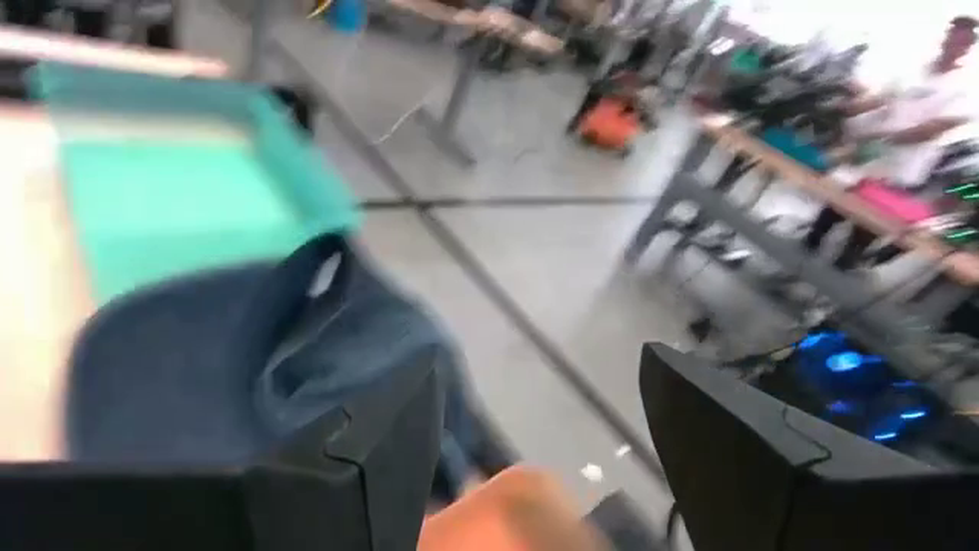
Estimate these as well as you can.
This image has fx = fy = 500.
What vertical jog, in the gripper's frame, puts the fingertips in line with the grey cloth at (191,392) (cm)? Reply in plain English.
The TCP, moving up or down in gripper coordinates to center on the grey cloth at (191,392), needs to go 10.7 cm down.
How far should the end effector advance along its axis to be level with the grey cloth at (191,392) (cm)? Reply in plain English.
In the gripper's forward direction, the gap from the tips to the grey cloth at (191,392) measures 14.9 cm.
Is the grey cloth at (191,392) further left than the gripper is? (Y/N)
Y
